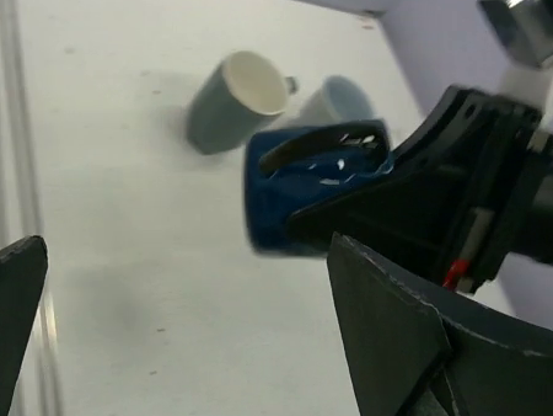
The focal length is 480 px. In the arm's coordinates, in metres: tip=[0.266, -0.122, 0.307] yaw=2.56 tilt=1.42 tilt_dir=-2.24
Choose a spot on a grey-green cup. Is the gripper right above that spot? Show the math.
Grey-green cup: pixel (232, 102)
Spot straight below the gripper: (9, 400)
Gap right in the image: about 0.135 m
Gap up in the image: about 0.268 m
Image right, in the arm's axes = (cos(yaw), sin(yaw)) = (cos(2.56), sin(2.56)) = (-0.836, 0.549)
Image up, in the arm's axes = (-sin(yaw), cos(yaw)) = (-0.549, -0.836)
Move = gap right * image right + gap up * image up = 0.135 * (-0.836, 0.549) + 0.268 * (-0.549, -0.836) = (-0.260, -0.150) m
New position = tip + move = (0.266, -0.122) + (-0.260, -0.150) = (0.006, -0.272) m
Length of the move = sqrt((-0.260)^2 + (-0.150)^2) = 0.300 m
Lined up (within 0.02 m)? 0.300 >= 0.02, so no
